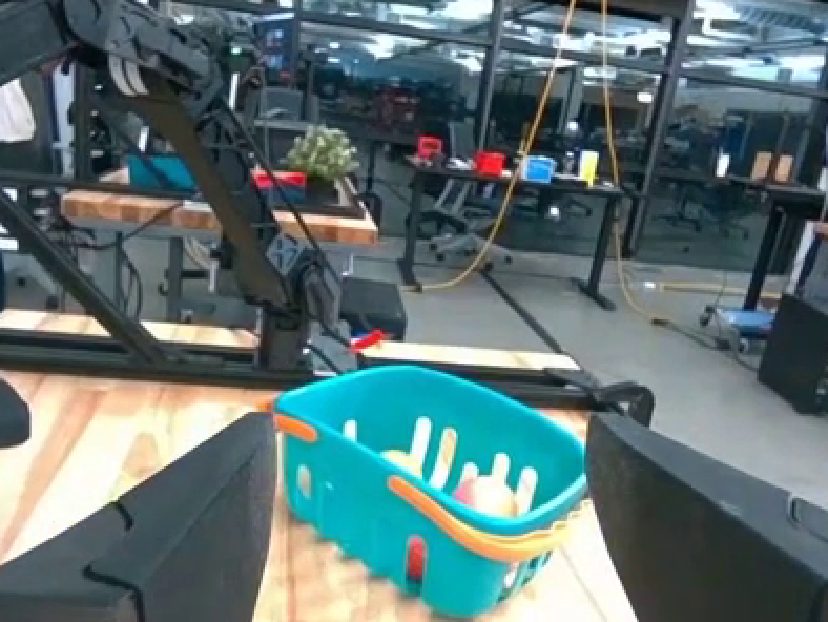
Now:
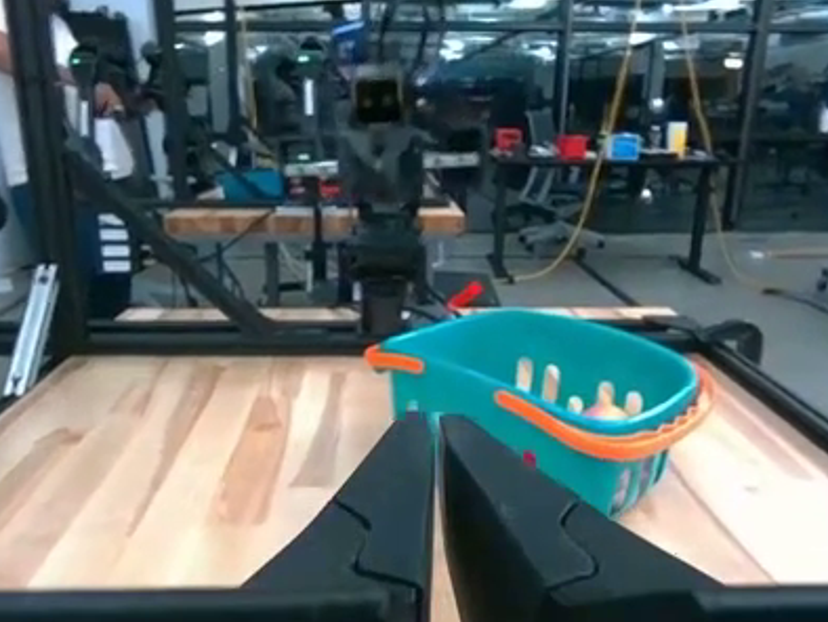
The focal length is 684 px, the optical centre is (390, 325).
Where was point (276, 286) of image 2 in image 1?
[178, 272]
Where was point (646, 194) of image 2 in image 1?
[554, 212]
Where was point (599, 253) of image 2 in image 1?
[506, 268]
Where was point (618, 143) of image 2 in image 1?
[533, 165]
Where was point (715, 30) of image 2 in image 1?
[630, 66]
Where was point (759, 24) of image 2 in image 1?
[671, 67]
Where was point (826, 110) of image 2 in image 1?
[723, 155]
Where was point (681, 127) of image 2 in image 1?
[593, 156]
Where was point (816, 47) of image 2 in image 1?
[718, 93]
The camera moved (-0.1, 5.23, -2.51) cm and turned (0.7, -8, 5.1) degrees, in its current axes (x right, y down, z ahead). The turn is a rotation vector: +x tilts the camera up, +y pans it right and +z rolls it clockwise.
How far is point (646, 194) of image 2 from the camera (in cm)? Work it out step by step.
Match in image 1: (554, 212)
Lens distortion: small
With the camera's turn undone = (554, 212) rotated by (-0.7, 8, -5.1) degrees = (648, 197)
Disparity in y = 197 - 194 = 3 px, too small to triangulate
Depth by eye ~ 506.1 cm
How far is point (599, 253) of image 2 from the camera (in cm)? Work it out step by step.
Match in image 1: (506, 268)
Lens distortion: small
With the camera's turn undone = (506, 268) rotated by (-0.7, 8, -5.1) degrees = (602, 260)
Disparity in y = 260 - 253 = 7 px, too small to triangulate
Depth by eye ~ 505.3 cm
